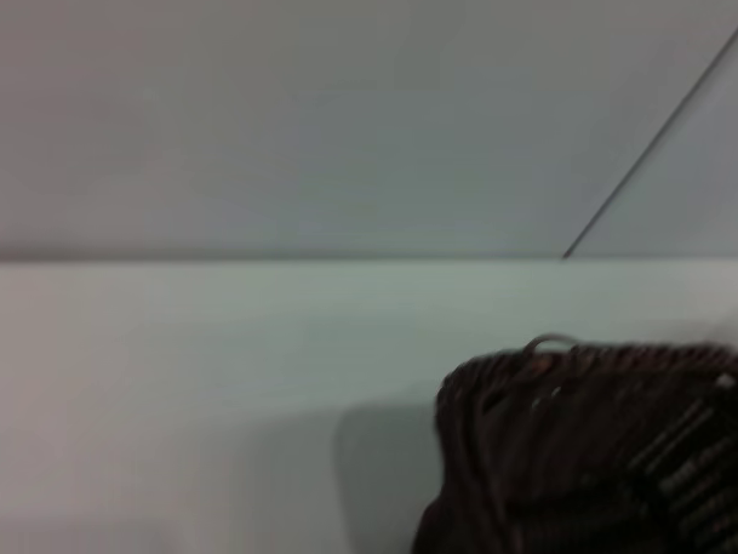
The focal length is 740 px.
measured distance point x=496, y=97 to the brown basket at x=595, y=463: 20.4cm
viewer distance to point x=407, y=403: 40.7cm
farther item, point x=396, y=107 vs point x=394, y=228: point x=394, y=228
